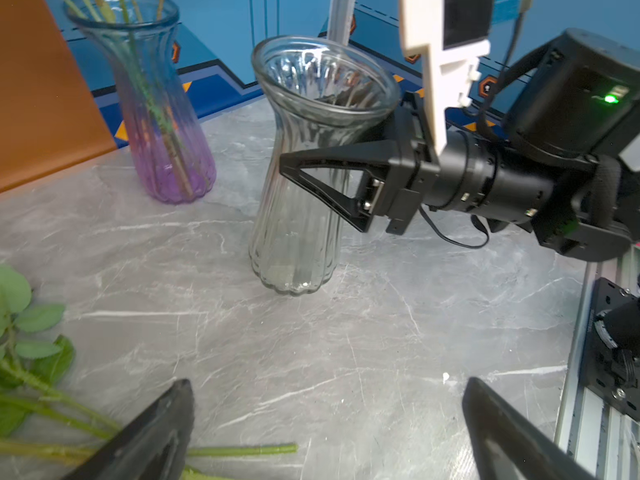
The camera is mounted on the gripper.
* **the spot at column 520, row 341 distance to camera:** 36 cm
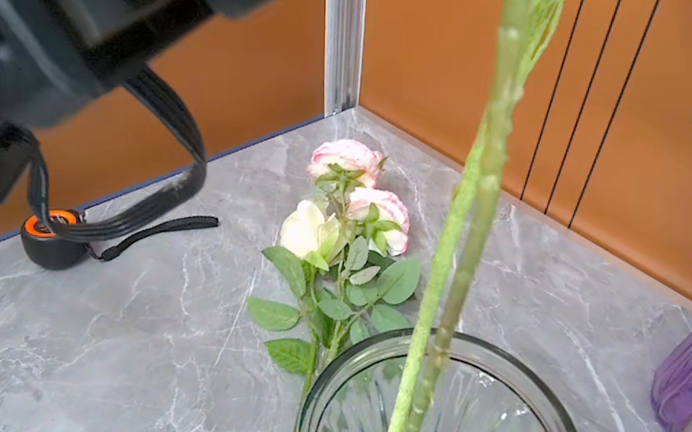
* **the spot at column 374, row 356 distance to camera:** 20 cm
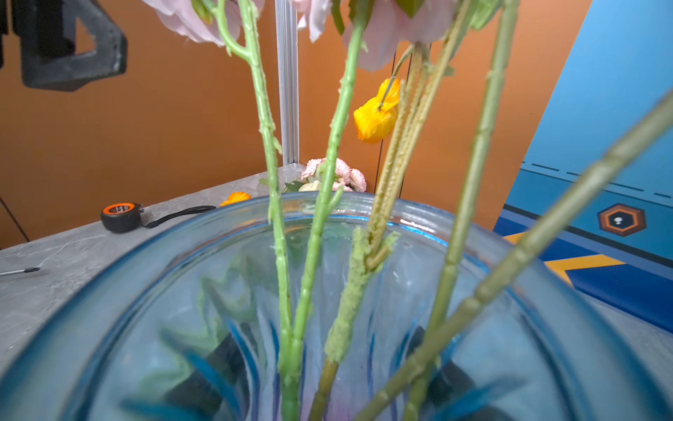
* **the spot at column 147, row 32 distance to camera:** 48 cm
